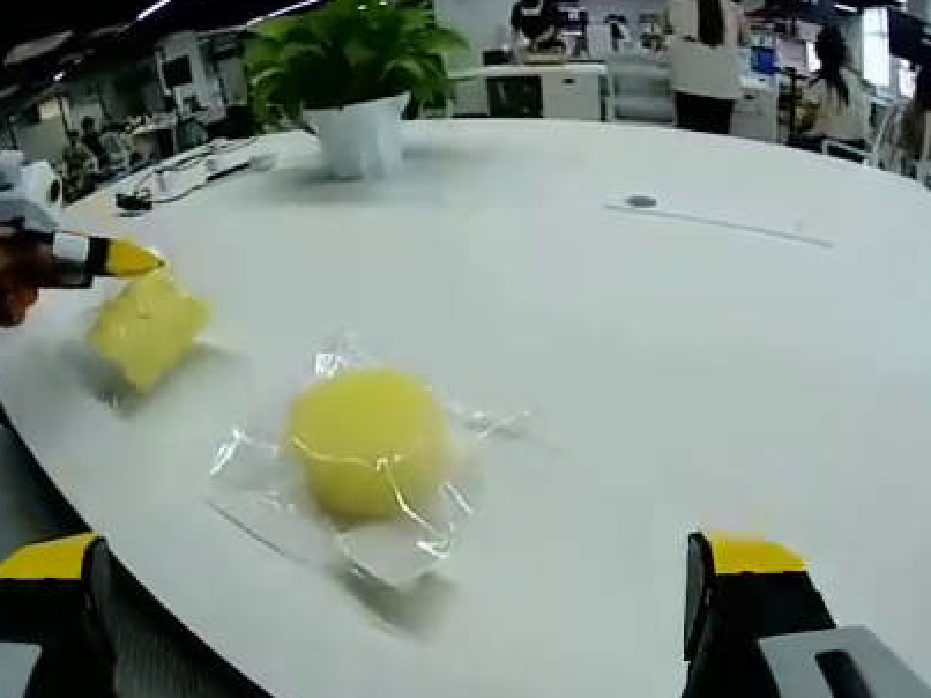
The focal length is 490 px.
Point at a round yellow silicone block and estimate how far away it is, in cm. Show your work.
Location: (366, 431)
Edges: (305, 476), (440, 409)
Size in the image = sqrt((440 - 305)^2 + (476 - 409)^2) = 151 px
Physical size ≈ 7.3 cm
Distance = focal length * physical size / size in the image = 490 * 7.3 / 151 = 23.7 cm
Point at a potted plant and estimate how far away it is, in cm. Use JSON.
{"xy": [336, 70], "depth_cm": 66.1}
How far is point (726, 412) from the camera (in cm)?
24.0
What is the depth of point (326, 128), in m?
0.724
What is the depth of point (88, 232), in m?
0.910
